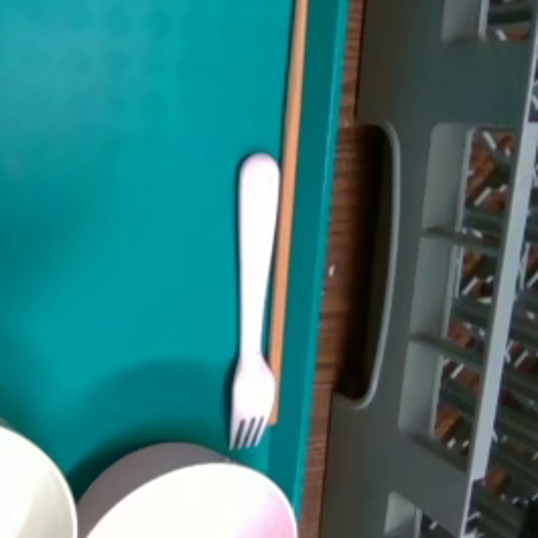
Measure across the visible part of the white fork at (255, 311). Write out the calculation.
True size ≈ 15.8 cm
Opposite edges: (251, 446), (261, 154)
Size in pixels = √((261 − 251)² + (446 − 154)²) = 292 px
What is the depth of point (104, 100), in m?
0.289
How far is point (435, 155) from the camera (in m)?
0.304
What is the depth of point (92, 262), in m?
0.305
